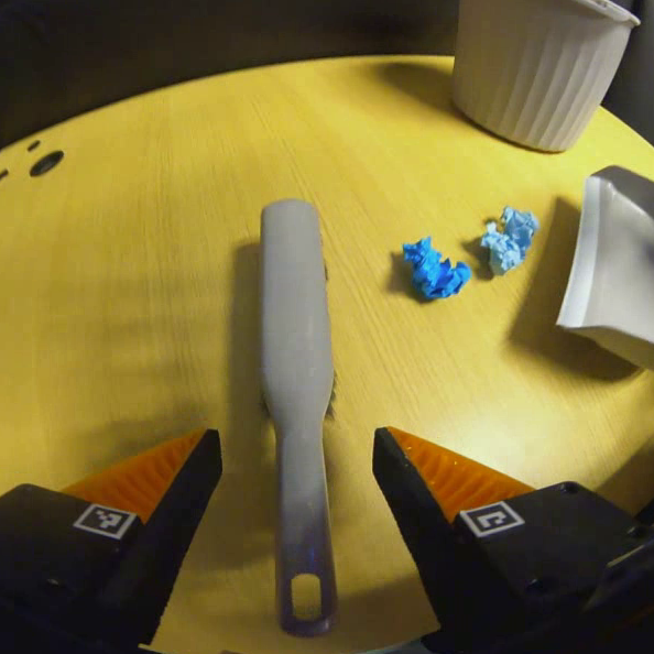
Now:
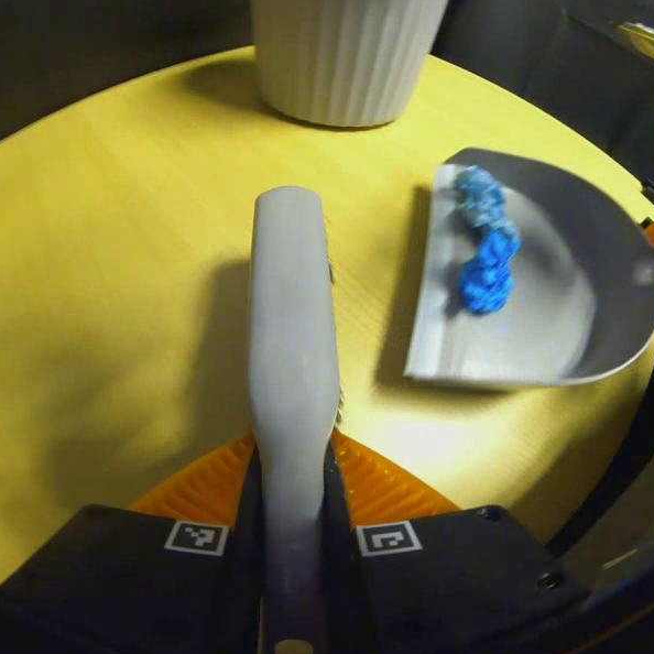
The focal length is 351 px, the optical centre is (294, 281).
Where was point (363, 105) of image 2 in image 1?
[544, 130]
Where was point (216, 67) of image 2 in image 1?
[412, 67]
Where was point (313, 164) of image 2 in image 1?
[494, 167]
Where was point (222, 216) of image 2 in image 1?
[418, 186]
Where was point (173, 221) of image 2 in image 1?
[374, 177]
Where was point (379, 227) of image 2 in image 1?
[541, 230]
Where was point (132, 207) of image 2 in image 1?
[337, 157]
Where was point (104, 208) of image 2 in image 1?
[309, 151]
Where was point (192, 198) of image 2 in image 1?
[392, 165]
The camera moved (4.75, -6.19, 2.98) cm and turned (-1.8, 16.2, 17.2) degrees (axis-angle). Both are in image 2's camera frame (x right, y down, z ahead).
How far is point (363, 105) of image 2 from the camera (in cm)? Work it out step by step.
Same point in image 1: (544, 130)
Lens distortion: too large to triangulate
Depth by eye ≈ 29.8 cm
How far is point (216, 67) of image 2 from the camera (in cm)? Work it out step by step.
Same point in image 1: (412, 67)
Lens distortion: too large to triangulate
Depth by eye ≈ 39.0 cm
